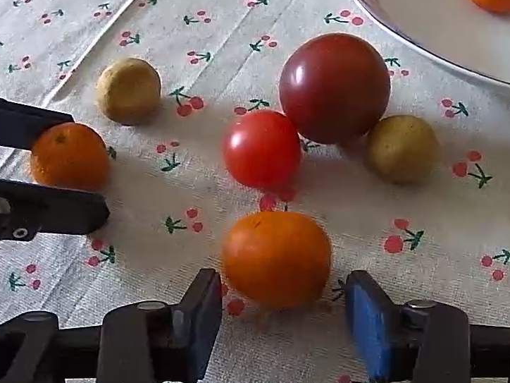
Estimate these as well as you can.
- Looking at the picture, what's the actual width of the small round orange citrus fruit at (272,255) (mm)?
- 31 millimetres
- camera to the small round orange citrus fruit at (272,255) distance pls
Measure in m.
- 0.141 metres
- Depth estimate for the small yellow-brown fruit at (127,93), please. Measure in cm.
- 20.7 centimetres
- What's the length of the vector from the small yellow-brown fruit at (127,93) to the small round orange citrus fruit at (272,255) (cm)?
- 10.5 centimetres
